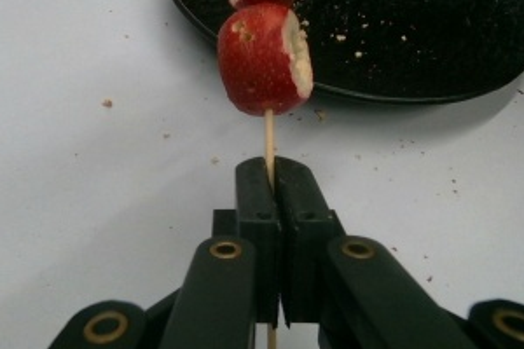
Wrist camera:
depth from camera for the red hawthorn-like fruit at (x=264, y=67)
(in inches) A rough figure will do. That's 4 inches.
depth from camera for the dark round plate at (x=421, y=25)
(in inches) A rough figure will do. That's 8 inches.
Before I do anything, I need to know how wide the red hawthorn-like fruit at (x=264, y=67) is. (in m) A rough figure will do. Something like 0.02 metres.
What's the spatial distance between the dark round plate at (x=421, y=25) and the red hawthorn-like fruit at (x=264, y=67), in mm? 164 millimetres
